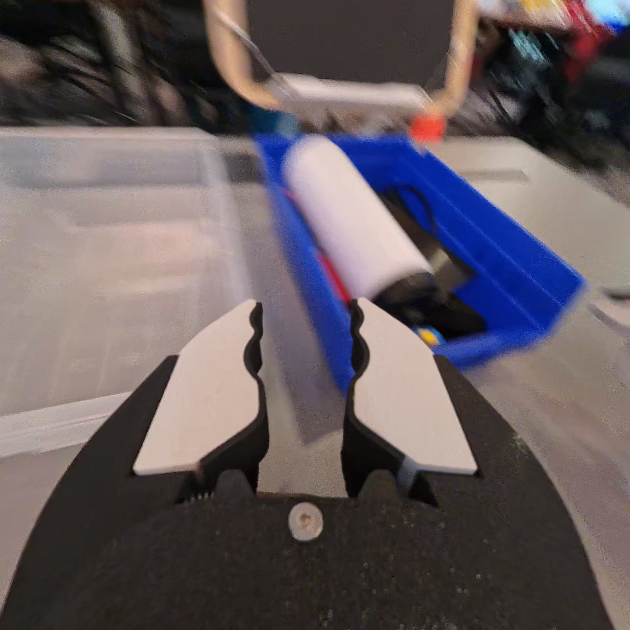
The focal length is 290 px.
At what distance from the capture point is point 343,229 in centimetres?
26.0

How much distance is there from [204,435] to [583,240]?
641 millimetres

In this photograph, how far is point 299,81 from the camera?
14.18 inches

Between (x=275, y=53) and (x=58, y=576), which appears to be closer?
(x=58, y=576)

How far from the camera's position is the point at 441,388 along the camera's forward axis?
0.262 ft

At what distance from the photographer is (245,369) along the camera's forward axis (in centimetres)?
8.5

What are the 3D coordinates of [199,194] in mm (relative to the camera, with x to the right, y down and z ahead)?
(-174, -180, 431)

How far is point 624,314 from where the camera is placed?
20.6cm

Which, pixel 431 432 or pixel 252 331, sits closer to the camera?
pixel 431 432

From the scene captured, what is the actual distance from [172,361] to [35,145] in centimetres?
35.6

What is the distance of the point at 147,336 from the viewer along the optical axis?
268mm

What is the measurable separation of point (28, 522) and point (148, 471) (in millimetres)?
211

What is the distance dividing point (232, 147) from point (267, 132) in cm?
170.4

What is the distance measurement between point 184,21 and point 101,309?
5.372 feet

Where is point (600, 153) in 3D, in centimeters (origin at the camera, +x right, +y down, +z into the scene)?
(277.8, -156.9, 288.2)

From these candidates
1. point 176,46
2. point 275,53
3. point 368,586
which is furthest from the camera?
point 176,46

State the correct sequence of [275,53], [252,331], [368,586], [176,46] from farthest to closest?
[176,46] → [275,53] → [252,331] → [368,586]

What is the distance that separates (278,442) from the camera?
0.732 ft

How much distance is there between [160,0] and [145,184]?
1.45 m

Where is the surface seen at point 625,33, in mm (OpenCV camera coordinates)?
(1963, -1775, 1900)

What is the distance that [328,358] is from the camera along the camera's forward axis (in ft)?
0.87

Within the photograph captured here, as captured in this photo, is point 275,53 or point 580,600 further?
point 275,53

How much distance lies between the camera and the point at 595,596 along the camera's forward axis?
43mm
